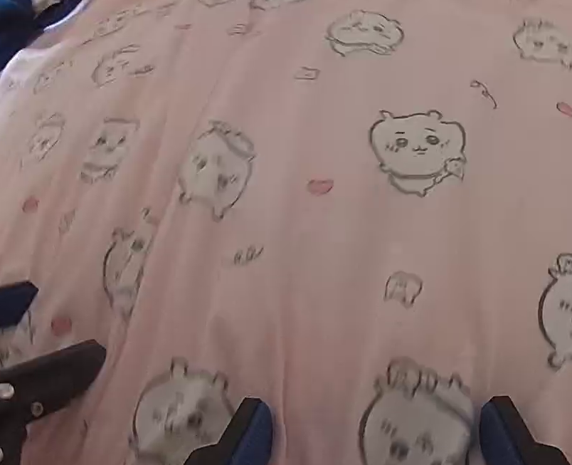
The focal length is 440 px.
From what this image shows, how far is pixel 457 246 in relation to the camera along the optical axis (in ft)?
0.42

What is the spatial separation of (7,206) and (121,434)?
16.4 cm

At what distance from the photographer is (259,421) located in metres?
0.10

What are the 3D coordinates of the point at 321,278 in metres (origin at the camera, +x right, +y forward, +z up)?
(0.011, 0.136, -0.014)

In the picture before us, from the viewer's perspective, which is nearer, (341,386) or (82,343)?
(341,386)

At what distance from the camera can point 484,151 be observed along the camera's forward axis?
0.472ft

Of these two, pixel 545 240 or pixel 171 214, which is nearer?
pixel 545 240

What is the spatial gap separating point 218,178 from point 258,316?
0.203 ft

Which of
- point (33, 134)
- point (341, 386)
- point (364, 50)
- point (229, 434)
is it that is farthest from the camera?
point (33, 134)

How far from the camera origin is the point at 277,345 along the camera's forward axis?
0.13 m

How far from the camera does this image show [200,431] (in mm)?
121

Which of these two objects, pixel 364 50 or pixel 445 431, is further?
pixel 364 50

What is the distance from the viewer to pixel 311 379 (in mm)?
120

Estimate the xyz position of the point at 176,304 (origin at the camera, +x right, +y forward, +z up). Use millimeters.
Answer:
(-38, 147, -23)

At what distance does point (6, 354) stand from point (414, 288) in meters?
0.17

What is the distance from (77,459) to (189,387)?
0.05 metres

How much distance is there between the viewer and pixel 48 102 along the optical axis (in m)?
0.27

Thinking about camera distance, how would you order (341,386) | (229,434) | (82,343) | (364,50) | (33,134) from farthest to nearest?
(33,134), (364,50), (82,343), (341,386), (229,434)

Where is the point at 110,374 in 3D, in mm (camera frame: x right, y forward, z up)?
(-64, 141, -47)

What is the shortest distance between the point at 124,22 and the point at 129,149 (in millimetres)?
172

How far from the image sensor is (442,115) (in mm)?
158

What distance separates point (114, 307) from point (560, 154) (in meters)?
0.17

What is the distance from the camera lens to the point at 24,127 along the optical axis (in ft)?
0.87
